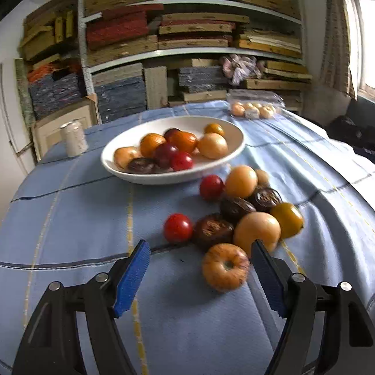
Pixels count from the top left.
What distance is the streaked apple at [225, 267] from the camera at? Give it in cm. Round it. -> Depth: 12 centimetres.
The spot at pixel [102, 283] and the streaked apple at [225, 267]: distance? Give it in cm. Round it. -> They're about 9 centimetres apart.
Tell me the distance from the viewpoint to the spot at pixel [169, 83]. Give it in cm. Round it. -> 130 centimetres from the camera.
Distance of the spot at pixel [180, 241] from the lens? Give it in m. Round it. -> I'd estimate 0.17 metres.
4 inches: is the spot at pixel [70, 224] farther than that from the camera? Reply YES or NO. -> YES
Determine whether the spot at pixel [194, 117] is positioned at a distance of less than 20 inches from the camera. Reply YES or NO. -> YES
